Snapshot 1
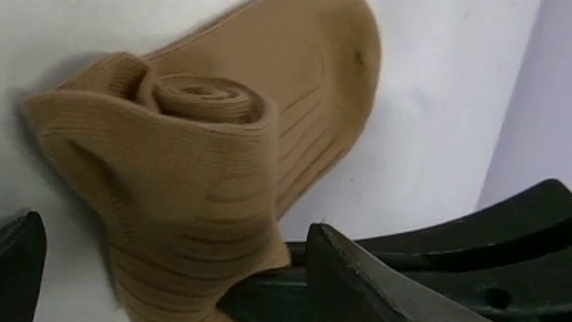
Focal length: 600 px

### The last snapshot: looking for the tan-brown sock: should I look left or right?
Left

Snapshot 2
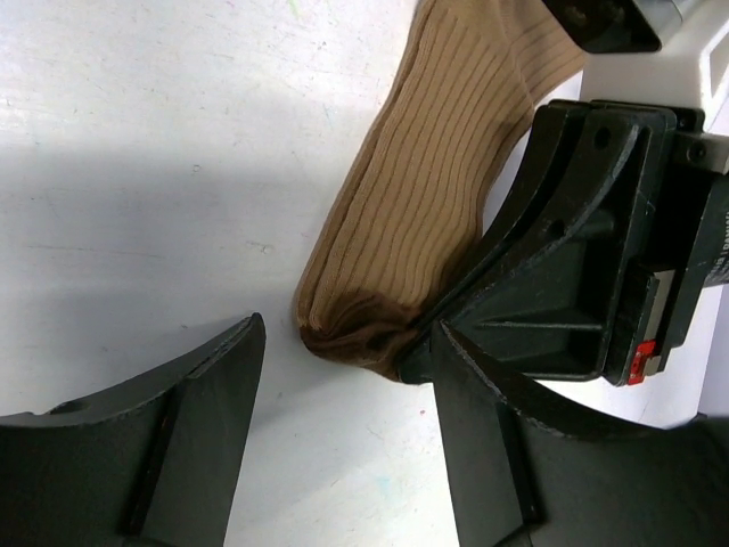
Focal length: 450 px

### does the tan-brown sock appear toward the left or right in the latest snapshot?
Right

